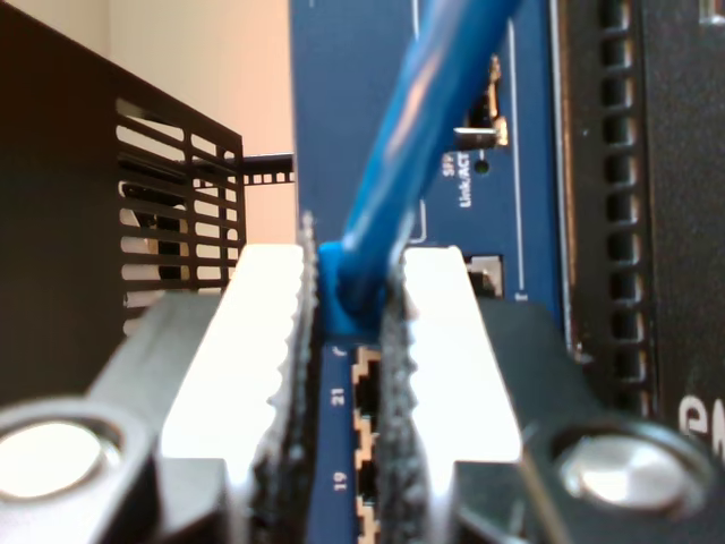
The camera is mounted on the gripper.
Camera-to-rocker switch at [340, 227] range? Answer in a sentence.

I'd need a view that shows the rocker switch, and this one doesn't.

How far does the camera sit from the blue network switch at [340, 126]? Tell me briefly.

About 12.4 cm from the camera.

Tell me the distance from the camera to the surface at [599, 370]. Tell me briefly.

Its depth is about 10.5 cm.

